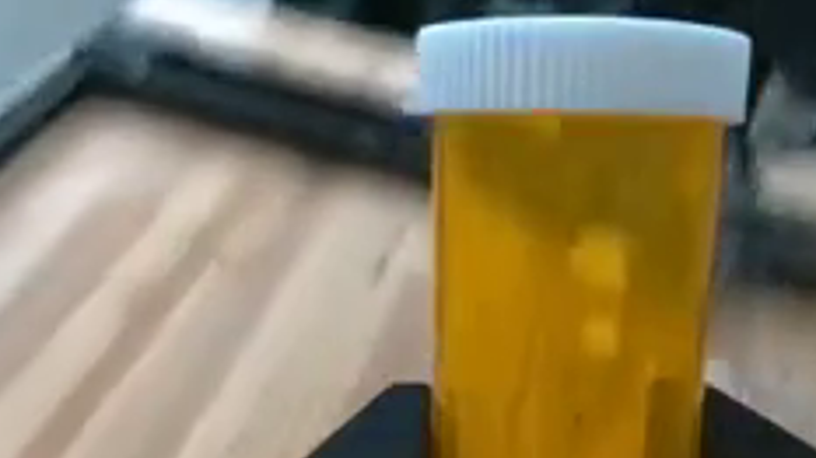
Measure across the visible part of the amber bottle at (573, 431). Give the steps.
Real span ≈ 2.1 cm
Endpoints: (432, 431), (698, 431)
Span in pixels = 698 − 432 = 266 px
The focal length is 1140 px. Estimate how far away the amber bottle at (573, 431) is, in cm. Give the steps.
Distance from the camera = focal length × real span ÷ span in pixels = 1140 × 2.1 ÷ 266 = 9.0 cm
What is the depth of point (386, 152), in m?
0.73
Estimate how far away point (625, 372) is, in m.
0.09
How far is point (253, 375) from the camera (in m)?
0.56
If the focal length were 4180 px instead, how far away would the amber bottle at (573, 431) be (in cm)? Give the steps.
Distance from the camera = focal length × real span ÷ span in pixels = 4180 × 2.1 ÷ 266 = 33.0 cm
